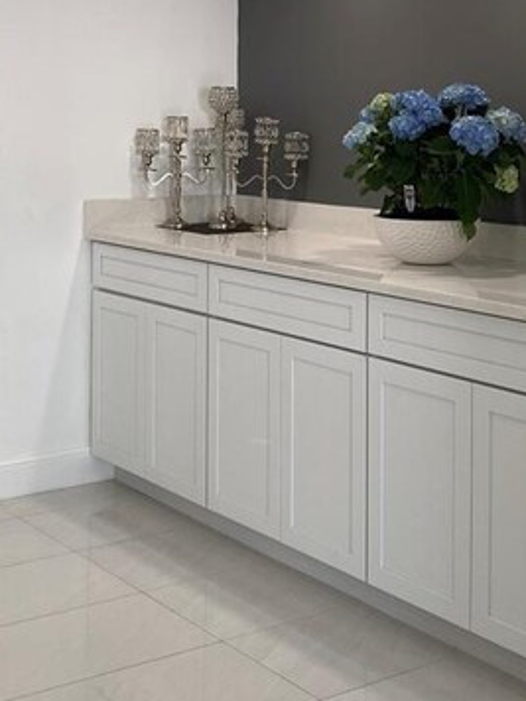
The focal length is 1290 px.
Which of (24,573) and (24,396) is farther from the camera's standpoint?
(24,396)

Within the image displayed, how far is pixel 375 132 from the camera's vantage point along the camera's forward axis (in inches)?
143

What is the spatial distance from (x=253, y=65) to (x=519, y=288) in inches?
77.4

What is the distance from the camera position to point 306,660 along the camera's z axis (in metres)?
3.28

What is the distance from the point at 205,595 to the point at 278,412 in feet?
1.75

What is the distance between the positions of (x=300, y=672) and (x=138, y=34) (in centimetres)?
241

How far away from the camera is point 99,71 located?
14.8 ft

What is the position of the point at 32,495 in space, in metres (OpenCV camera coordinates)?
(-0.80, 0.49, 4.59)

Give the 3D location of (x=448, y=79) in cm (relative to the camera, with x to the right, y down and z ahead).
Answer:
(57, -84, 394)

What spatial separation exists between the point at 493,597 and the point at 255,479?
0.95 m

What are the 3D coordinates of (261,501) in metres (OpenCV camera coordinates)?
(-0.01, 0.42, 3.81)

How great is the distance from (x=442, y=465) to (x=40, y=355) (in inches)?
73.0

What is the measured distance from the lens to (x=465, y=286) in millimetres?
3175

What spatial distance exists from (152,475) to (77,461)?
0.50m

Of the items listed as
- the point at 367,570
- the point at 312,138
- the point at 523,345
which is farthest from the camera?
the point at 312,138

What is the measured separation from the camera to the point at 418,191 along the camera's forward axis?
3579 millimetres

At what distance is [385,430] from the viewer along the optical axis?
3.33 metres

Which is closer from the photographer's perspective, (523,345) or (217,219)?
(523,345)

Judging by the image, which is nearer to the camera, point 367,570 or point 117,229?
point 367,570

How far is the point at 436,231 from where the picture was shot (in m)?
3.50

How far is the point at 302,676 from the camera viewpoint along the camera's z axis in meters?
3.19

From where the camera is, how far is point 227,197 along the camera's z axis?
15.0 feet

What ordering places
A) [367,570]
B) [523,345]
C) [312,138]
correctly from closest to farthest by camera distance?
[523,345]
[367,570]
[312,138]
